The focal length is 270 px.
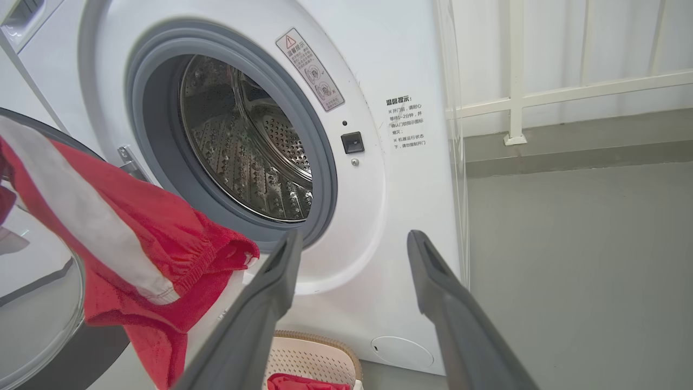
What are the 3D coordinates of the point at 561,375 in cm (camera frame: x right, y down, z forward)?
(34.0, 28.8, 39.8)

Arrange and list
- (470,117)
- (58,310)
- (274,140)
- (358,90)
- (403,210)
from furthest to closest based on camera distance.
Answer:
(470,117) → (274,140) → (58,310) → (403,210) → (358,90)

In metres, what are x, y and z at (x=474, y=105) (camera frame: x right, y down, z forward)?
(0.430, -0.293, 0.879)

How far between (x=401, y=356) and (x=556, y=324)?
29.2 centimetres

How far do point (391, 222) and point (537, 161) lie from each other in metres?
0.77

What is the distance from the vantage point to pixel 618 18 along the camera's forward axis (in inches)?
26.14

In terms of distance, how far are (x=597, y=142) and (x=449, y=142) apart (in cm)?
87.2

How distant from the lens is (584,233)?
23.83 inches

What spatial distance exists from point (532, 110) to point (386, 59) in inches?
36.88

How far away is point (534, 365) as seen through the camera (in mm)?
419

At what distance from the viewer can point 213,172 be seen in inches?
19.94

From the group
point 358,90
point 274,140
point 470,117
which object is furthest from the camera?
point 470,117

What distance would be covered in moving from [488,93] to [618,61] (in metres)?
0.35

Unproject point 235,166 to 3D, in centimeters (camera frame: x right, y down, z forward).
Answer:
(-25.2, -6.0, 60.2)

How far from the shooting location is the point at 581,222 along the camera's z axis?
2.080 feet

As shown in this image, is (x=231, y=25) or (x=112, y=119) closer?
(x=231, y=25)

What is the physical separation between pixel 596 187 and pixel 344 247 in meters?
0.79

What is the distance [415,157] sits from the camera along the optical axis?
241mm

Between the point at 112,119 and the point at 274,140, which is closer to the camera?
the point at 112,119

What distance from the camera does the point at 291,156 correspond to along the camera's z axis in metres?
0.68

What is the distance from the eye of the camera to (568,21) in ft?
2.30

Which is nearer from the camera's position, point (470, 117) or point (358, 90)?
point (358, 90)

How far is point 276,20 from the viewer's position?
232 mm
